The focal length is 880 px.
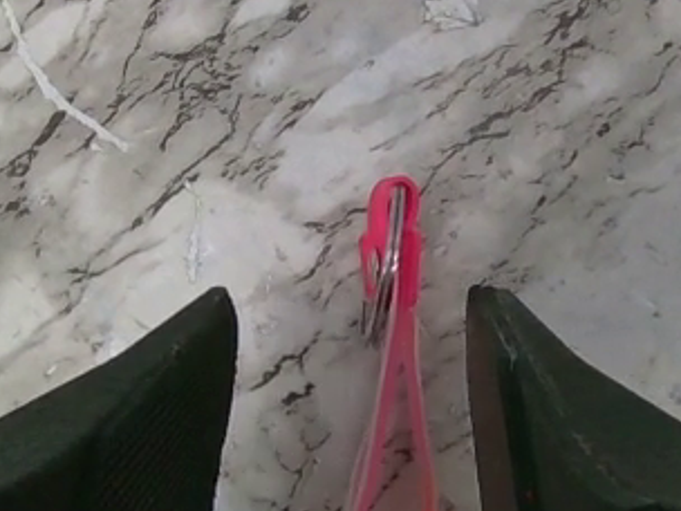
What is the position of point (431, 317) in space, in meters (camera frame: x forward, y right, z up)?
(0.174, 0.018, -0.012)

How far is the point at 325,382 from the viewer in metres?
0.175

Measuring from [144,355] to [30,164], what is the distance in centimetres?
8.4

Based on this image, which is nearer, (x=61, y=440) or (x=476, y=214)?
(x=61, y=440)

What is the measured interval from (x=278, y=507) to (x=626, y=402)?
98 mm

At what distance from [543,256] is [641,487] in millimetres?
110

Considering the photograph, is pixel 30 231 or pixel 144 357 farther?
pixel 30 231

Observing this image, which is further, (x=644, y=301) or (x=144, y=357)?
(x=644, y=301)

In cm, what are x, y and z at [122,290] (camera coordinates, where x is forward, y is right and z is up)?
(17.8, -4.3, -0.7)

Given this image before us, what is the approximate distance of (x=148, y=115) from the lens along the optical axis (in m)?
0.179

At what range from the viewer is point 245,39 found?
0.586 ft

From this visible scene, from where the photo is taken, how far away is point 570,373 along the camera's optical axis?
0.102 meters

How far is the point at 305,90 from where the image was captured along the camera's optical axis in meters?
0.177

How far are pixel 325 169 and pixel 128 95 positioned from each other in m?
0.043

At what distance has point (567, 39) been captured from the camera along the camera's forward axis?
0.174 metres

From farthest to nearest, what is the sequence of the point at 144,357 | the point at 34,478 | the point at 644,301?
1. the point at 644,301
2. the point at 144,357
3. the point at 34,478

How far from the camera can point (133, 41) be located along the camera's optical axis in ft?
0.591

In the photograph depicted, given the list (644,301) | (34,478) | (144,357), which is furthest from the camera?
(644,301)

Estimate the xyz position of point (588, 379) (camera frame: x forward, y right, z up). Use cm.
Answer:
(9.9, 2.8, -1.4)

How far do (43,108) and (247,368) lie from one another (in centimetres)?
6.7

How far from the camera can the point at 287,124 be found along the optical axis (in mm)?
177

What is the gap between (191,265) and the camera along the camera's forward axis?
0.177 metres
